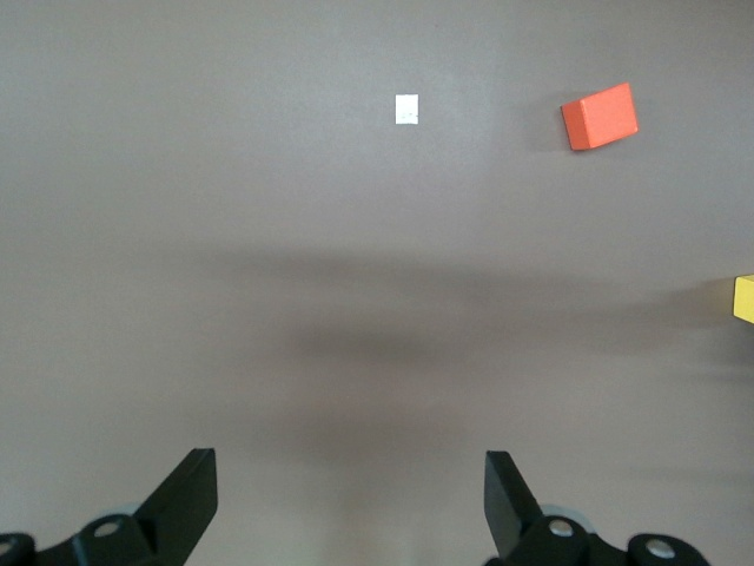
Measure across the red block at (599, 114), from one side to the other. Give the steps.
Actual size ≈ 4.9 cm
Edge pixels: (593, 95), (609, 141)
Size in the image = √((609 − 593)² + (141 − 95)²) = 49 px
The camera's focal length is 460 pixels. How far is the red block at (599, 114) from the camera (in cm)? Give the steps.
Distance = focal length × actual size ÷ size in the image = 460 × 4.9 ÷ 49 = 46.0 cm
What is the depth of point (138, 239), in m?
0.515
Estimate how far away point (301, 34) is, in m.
0.465
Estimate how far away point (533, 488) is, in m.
0.600
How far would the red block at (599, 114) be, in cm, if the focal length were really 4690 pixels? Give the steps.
Distance = focal length × actual size ÷ size in the image = 4690 × 4.9 ÷ 49 = 469.0 cm
